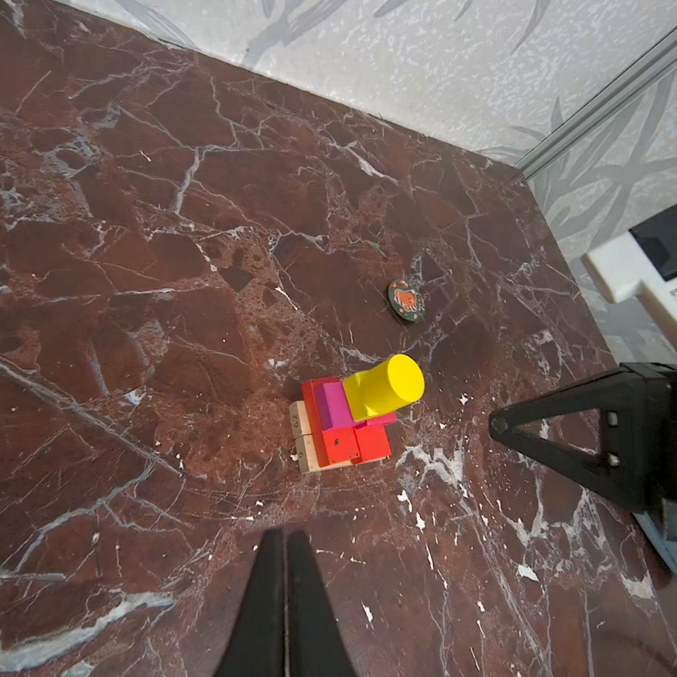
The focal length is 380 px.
The z-distance from the camera to the yellow cylinder is 24.6 cm.
The lateral shift required before the jaws line up with the yellow cylinder is 6.1 cm to the right.
